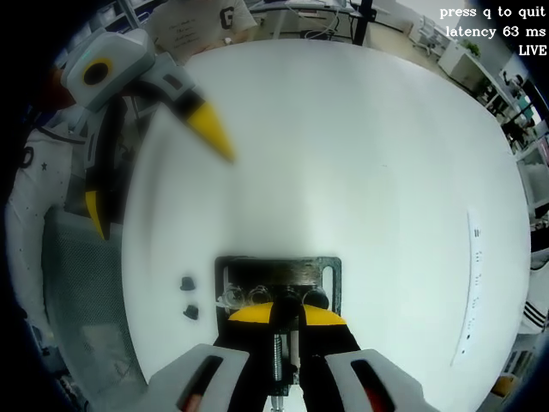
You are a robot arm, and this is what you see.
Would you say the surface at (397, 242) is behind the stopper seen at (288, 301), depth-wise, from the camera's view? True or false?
true

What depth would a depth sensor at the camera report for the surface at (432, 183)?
20.0 centimetres

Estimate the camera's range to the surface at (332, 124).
22.3 centimetres

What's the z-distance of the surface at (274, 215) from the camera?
20.1 centimetres

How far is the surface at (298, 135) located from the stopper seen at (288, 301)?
19.7 centimetres

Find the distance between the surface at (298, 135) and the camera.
22.1 centimetres

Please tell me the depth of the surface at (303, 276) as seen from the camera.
14.3 centimetres

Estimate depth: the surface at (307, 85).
24.3 centimetres

